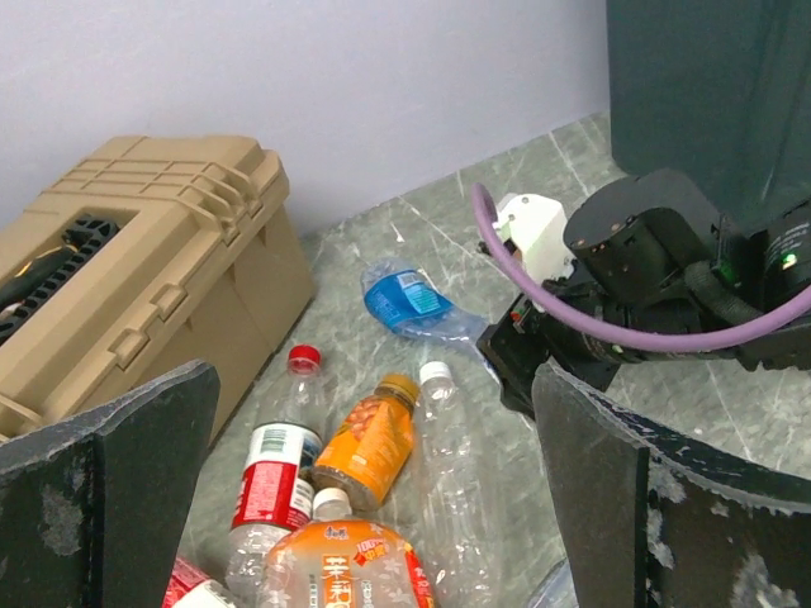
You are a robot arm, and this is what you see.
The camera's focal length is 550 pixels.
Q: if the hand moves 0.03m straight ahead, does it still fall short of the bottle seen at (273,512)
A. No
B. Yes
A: B
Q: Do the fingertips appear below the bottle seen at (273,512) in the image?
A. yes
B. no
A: B
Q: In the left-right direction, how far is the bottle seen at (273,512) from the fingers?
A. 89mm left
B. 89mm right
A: A
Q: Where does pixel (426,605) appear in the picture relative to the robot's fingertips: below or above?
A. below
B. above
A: A
